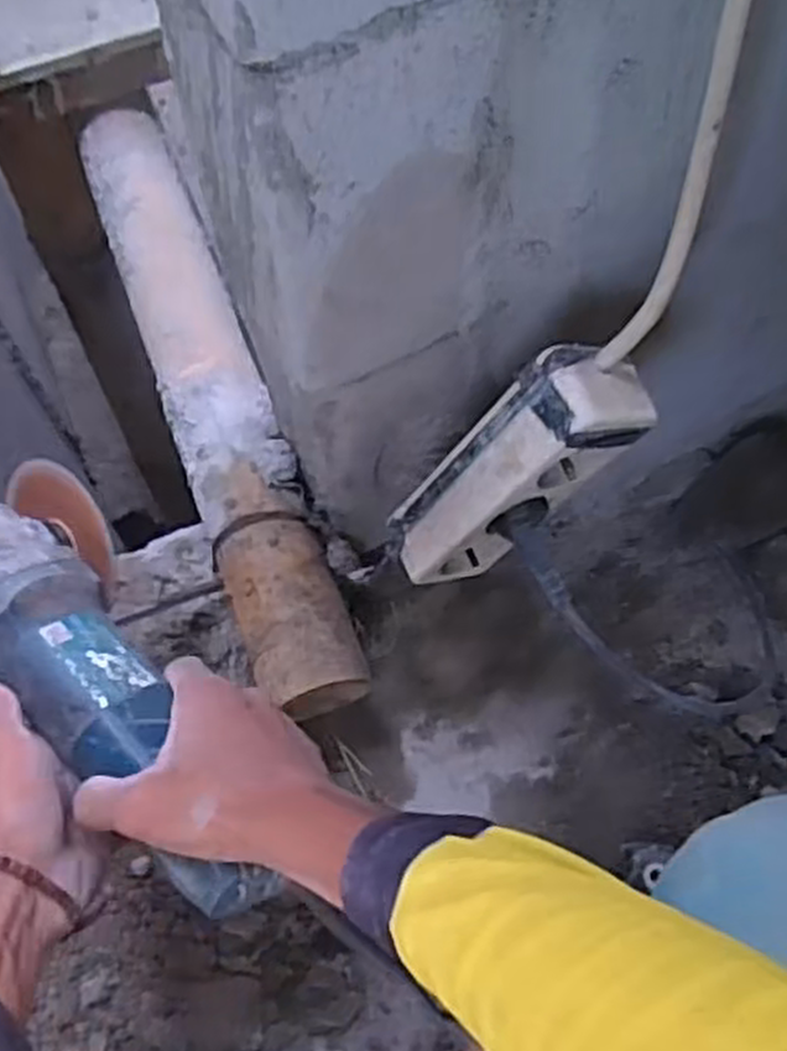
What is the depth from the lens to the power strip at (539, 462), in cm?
50.0
